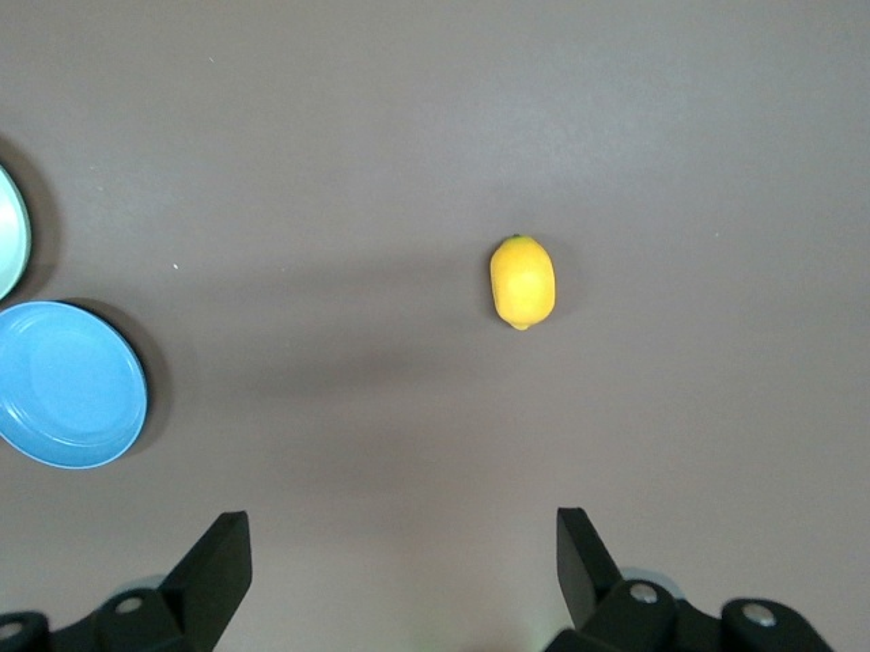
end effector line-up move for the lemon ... Right by 9.1 centimeters, then up by 8.0 centimeters
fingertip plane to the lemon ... 34.0 centimeters
